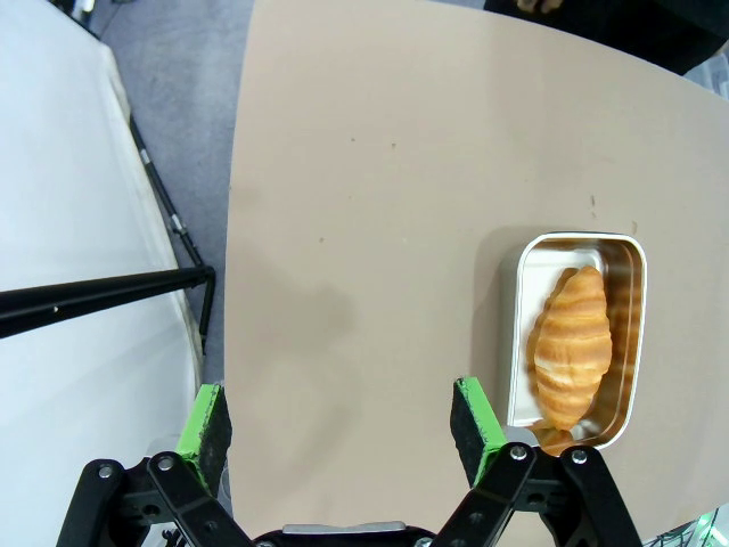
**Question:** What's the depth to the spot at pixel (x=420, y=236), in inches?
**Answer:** about 13 in

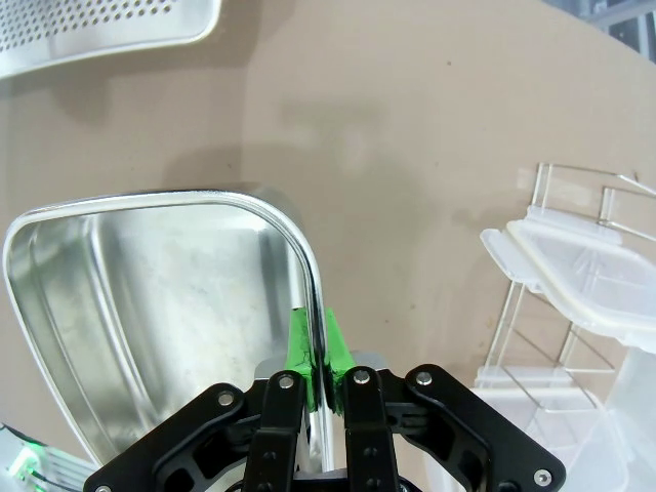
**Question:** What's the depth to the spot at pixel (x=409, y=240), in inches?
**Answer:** about 12 in

